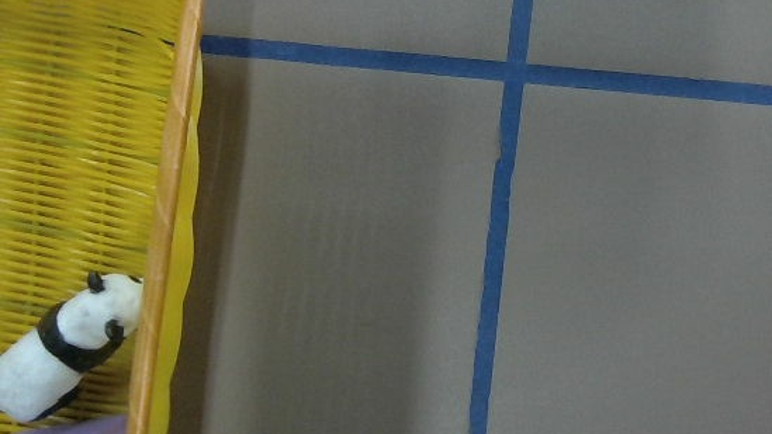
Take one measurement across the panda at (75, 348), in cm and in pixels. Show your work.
True size ≈ 3.2 cm
Opposite edges: (44, 316), (92, 367)
Apparent size = √((92 - 44)² + (367 - 316)²) = 70 px
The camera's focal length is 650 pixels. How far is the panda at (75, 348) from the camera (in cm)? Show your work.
Distance = focal length × true size / apparent size = 650 × 3.2 / 70 = 29.7 cm
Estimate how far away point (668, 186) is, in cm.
32.8
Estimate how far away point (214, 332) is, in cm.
34.3
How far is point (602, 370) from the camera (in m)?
0.331
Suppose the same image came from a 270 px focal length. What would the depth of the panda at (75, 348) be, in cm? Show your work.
Distance = focal length × true size / apparent size = 270 × 3.2 / 70 = 12.3 cm
